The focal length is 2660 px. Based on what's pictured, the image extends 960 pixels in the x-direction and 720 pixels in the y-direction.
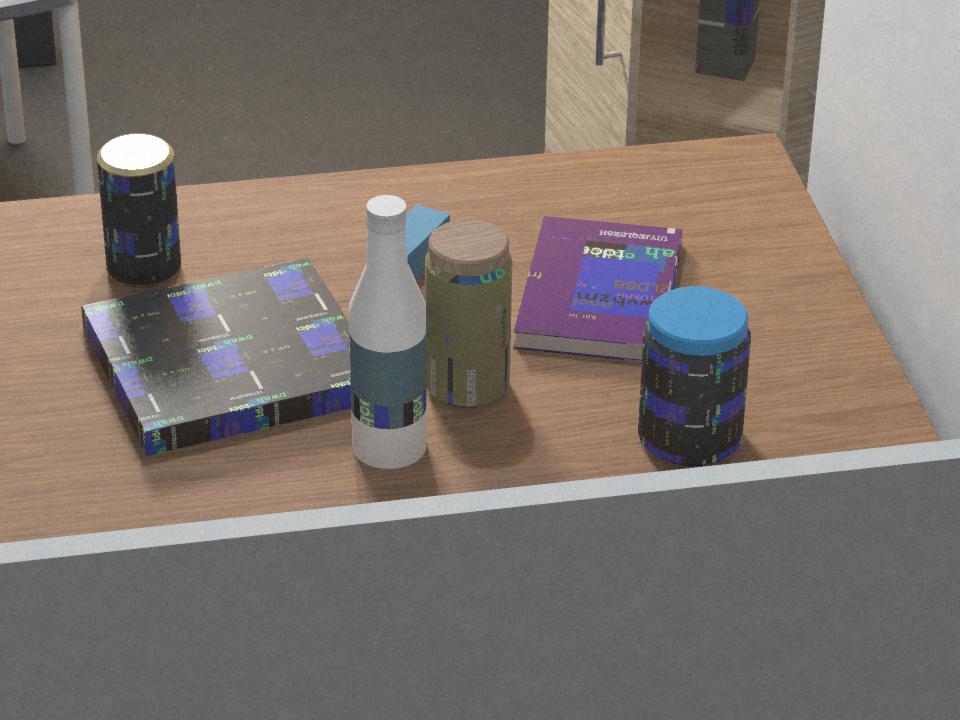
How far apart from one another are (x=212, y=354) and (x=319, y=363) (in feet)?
0.297

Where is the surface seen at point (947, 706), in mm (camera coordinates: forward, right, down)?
(1902, 335, 248)

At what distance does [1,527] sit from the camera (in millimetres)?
2066

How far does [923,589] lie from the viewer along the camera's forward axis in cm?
183.0

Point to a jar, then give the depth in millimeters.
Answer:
[694,376], 2078 millimeters

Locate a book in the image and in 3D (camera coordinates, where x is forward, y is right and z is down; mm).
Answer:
(595, 287), at (2311, 100, -63)

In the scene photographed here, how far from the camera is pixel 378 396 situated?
2.089 meters

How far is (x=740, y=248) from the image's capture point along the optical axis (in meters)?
2.396

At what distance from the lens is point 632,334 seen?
2.254m

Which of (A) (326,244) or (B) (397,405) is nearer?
(B) (397,405)

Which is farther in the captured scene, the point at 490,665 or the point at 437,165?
the point at 437,165

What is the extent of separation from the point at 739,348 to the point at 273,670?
0.516 metres

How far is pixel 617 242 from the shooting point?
7.773ft

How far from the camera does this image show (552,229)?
2.385 metres

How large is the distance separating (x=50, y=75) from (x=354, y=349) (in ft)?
7.914

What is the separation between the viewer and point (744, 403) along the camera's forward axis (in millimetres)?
2129

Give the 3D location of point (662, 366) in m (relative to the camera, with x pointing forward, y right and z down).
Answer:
(2.086, 0.143, 0.005)

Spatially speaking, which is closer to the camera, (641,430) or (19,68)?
(641,430)

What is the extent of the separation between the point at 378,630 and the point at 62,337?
622mm
